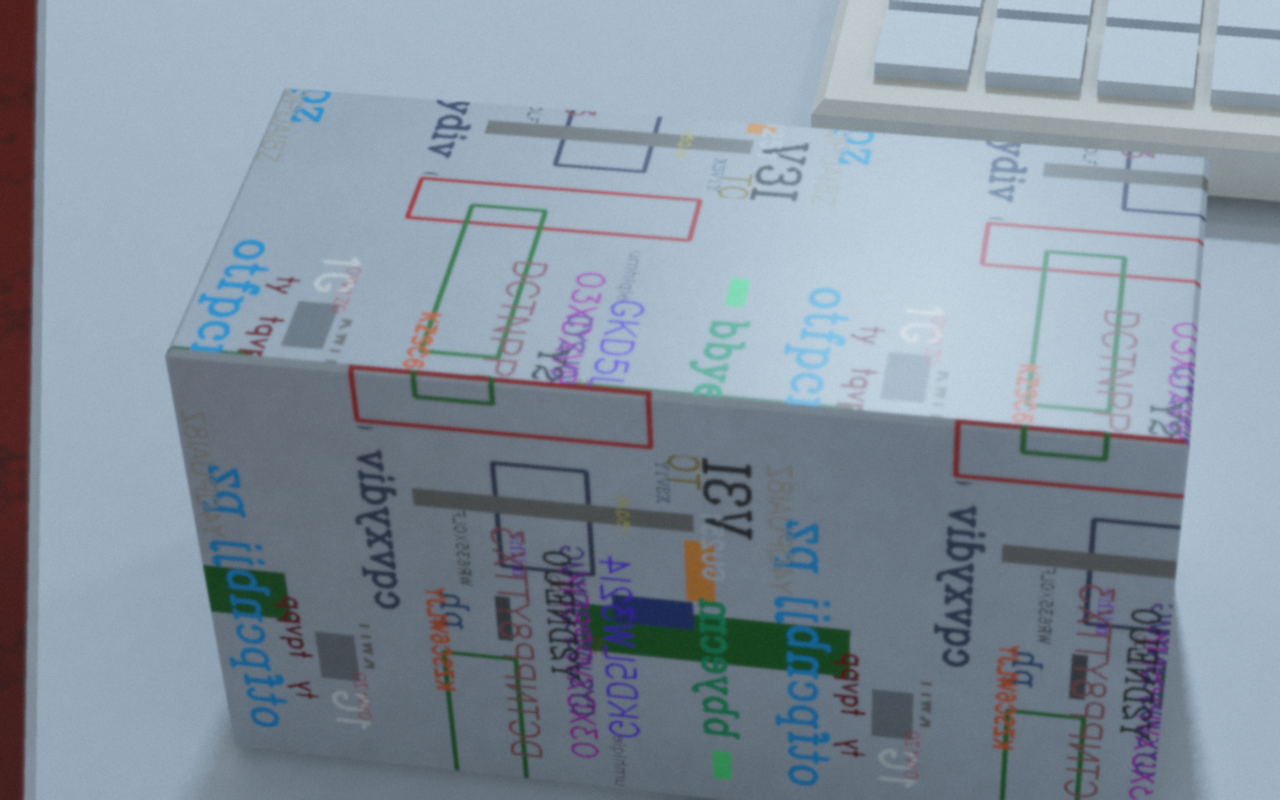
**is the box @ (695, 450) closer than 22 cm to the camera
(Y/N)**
N.

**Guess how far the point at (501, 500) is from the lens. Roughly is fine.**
The depth is 40 cm.

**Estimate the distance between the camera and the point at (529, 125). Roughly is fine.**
43 cm.

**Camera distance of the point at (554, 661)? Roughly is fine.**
Its depth is about 42 cm.

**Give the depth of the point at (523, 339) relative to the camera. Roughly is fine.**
The camera is 39 cm from the point at (523, 339).

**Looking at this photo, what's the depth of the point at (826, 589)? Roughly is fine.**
The camera is 40 cm from the point at (826, 589).

